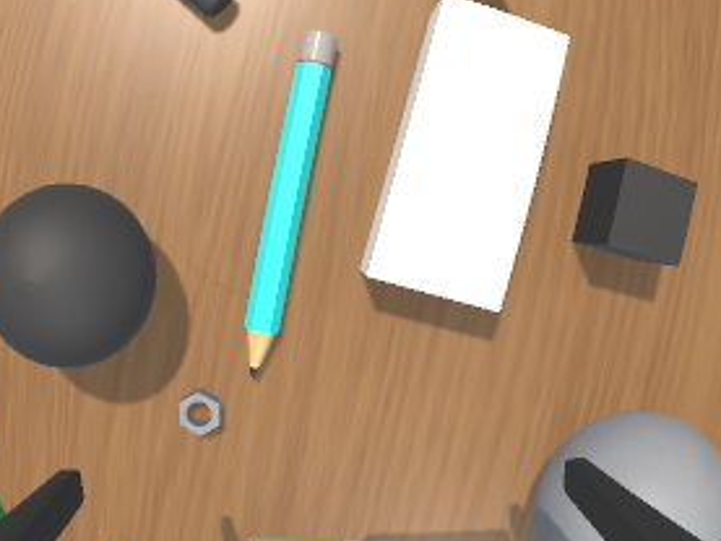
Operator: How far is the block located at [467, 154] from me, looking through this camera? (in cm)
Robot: about 17.8 centimetres
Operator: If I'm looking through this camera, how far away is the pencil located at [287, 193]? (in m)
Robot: about 0.190 metres
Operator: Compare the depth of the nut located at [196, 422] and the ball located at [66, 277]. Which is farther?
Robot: the nut
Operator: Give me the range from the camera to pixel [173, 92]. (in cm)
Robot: about 19.4 centimetres
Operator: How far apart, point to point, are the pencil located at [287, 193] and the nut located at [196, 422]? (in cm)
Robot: about 8.0 centimetres
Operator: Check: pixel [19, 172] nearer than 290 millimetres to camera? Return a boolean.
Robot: true
